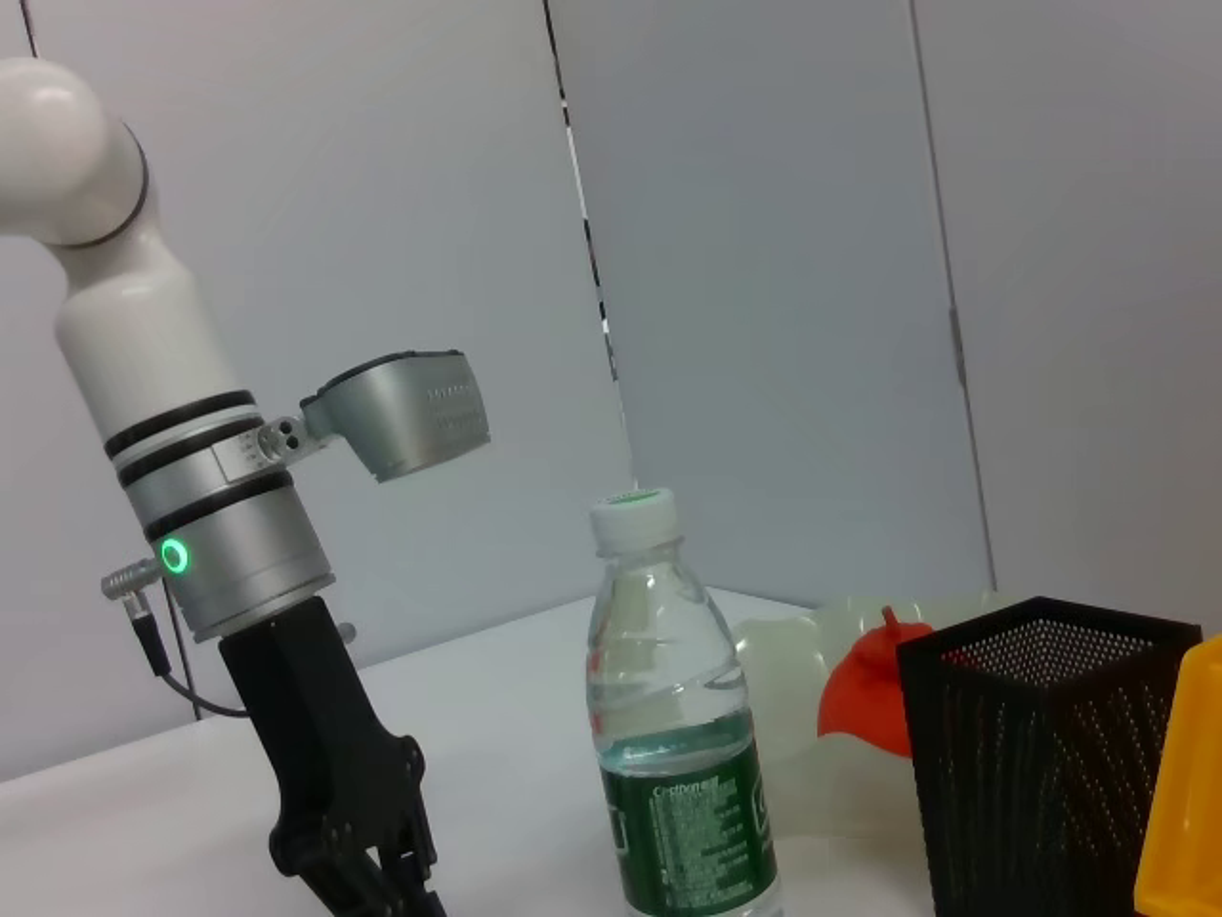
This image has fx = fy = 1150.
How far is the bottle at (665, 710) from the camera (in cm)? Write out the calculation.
True size: about 5.9 cm
Endpoints: (591, 723), (749, 696)
Size in the image = sqrt((749 - 591)^2 + (723 - 696)^2) = 160 px
Depth = focal length * true size / size in the image = 1150 * 5.9 / 160 = 42.4 cm
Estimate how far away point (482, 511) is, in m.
0.985
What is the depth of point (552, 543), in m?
1.017
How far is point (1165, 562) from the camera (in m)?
0.603
